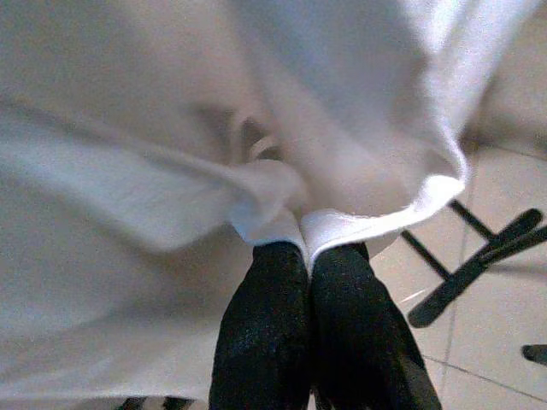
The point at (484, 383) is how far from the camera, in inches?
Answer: 24.7
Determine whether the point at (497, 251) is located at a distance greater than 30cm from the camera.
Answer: Yes.
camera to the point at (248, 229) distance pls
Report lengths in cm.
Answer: 8.9
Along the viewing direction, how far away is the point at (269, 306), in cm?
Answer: 6.1
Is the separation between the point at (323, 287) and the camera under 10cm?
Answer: Yes.
